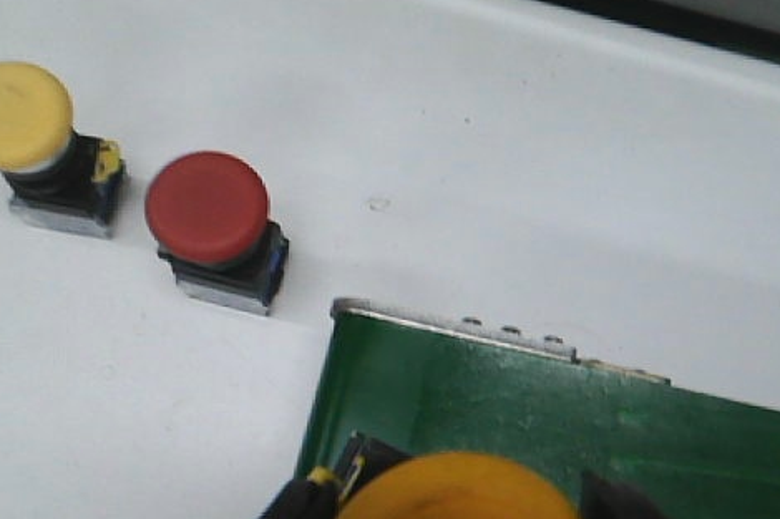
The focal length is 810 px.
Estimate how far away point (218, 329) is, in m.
0.325
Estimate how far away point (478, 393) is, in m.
0.258
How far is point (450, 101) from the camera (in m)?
0.361
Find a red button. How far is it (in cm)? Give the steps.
Position in the image: (206, 203)
Edges: (166, 167), (248, 249)
Span in the image = √((248 − 166)² + (249 − 167)²) = 116 px
Real span ≈ 3.7 cm
Depth = focal length × real span ÷ span in the image = 810 × 3.7 ÷ 116 = 25.8 cm
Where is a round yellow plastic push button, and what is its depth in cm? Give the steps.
Position in the image: (10, 108)
Edges: (9, 62), (9, 171)
Span in the image = 171 − 62 = 109 px
Real span ≈ 3.6 cm
Depth = focal length × real span ÷ span in the image = 810 × 3.6 ÷ 109 = 26.8 cm
